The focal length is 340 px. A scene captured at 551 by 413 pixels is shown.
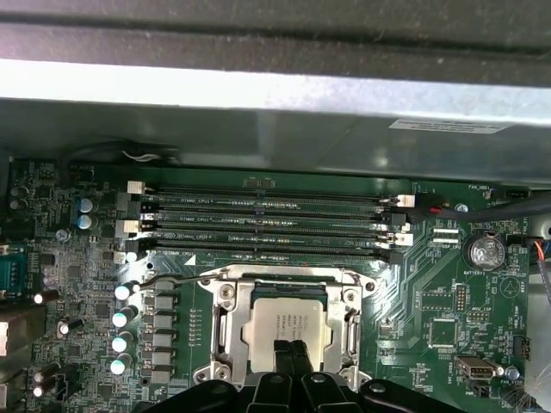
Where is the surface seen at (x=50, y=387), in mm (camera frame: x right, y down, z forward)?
(-121, 95, 181)

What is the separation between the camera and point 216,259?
0.194 metres

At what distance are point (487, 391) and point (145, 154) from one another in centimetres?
22.8

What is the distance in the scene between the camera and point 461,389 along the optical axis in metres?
0.198

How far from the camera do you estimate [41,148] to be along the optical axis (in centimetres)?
16.5

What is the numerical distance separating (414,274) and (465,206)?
49 mm

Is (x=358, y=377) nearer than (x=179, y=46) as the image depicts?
No

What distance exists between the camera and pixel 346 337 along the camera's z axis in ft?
0.625

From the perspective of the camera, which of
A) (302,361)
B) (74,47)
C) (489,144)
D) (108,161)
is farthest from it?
(108,161)

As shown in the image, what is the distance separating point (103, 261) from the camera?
0.631ft

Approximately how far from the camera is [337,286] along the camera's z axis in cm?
18.9

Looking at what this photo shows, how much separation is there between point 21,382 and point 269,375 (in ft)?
0.536

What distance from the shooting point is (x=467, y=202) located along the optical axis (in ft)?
0.653

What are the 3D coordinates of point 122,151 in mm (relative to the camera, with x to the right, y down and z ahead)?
(-76, -29, 167)

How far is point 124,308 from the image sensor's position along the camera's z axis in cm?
19.2

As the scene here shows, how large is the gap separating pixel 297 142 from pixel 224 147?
0.135ft

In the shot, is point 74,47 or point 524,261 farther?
point 524,261
